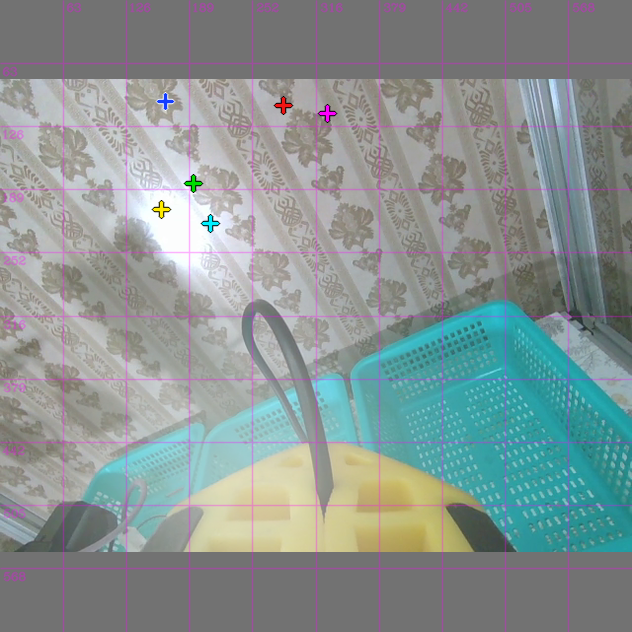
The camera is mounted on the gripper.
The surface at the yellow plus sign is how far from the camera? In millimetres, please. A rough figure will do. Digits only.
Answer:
535
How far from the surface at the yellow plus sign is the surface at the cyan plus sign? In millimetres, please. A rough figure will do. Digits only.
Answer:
69
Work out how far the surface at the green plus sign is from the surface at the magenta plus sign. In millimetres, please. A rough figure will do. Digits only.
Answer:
202
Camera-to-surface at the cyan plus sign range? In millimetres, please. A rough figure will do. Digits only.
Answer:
549
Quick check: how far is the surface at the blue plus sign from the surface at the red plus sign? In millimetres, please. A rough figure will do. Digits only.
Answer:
145
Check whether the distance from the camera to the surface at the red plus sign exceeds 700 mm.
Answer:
no
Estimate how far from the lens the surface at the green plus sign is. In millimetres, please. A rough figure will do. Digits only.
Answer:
521
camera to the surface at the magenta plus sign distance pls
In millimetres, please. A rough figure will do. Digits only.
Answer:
485
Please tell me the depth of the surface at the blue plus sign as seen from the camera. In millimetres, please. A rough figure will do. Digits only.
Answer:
468
